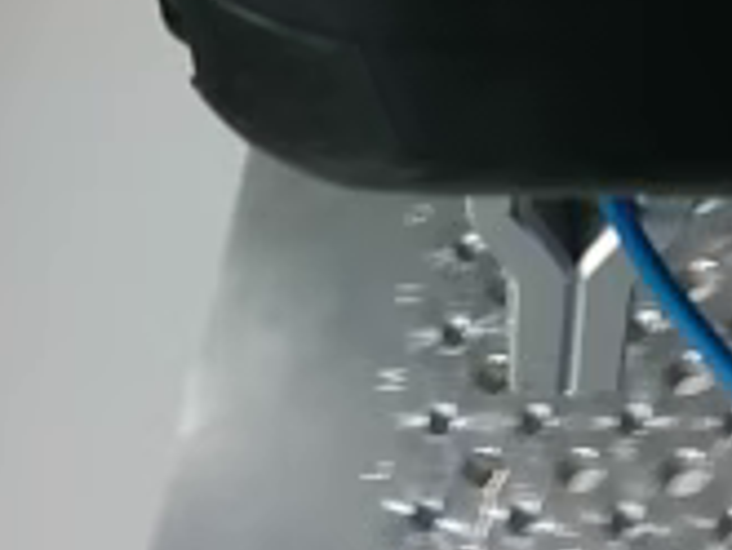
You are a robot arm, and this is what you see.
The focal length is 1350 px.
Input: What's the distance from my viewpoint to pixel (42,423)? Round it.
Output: 32 centimeters or so.
